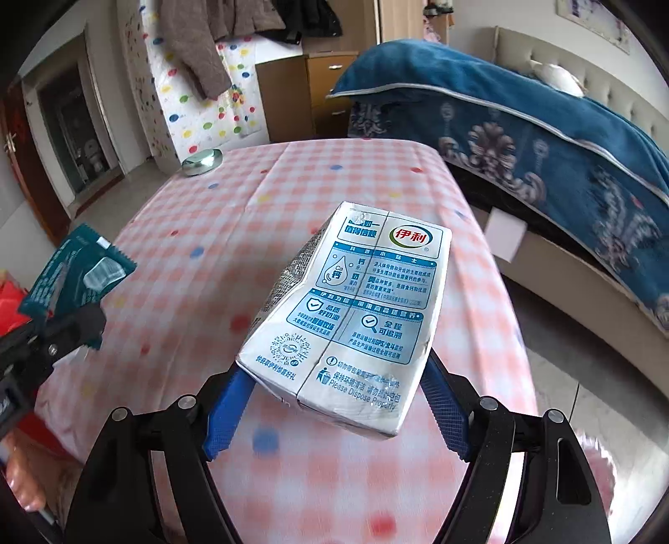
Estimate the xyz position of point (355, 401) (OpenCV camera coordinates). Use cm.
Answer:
(0.6, 3.7, 7.6)

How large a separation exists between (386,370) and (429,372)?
22mm

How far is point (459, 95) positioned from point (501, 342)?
374 millimetres

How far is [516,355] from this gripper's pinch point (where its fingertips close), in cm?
12.0

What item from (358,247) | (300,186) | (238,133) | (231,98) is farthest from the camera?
(238,133)

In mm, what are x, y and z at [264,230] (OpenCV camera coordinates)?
(-65, -48, 218)

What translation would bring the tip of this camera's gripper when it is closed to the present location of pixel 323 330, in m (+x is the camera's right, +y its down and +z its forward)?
(-0.007, -0.020, -0.036)

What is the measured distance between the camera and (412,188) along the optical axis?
251mm

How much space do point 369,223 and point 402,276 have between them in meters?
0.037

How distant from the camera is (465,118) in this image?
0.346 metres

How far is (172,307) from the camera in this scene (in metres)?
0.169

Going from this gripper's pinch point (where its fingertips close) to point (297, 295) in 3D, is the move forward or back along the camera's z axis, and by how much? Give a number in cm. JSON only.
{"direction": "back", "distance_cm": 2.5}

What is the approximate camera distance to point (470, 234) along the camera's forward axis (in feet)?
0.689

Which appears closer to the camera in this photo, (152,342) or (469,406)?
(469,406)

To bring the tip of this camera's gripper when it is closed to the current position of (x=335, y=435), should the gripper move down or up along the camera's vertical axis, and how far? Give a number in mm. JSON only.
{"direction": "down", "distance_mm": 38}

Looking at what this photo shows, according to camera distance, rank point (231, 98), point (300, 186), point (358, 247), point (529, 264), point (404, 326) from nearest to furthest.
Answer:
1. point (404, 326)
2. point (358, 247)
3. point (300, 186)
4. point (529, 264)
5. point (231, 98)

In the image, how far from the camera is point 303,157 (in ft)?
1.053

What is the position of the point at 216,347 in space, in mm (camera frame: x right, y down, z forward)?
(-77, 40, 147)

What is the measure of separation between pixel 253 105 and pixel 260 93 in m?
0.093

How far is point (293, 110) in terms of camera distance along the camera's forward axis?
1.185 m

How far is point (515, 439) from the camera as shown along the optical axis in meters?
0.056

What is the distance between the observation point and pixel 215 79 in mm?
835

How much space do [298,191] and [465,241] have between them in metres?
0.173

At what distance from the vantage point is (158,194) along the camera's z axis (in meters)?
0.314

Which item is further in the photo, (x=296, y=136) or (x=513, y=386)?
(x=296, y=136)

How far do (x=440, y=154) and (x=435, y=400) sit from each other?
0.493m

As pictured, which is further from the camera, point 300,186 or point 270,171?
point 270,171
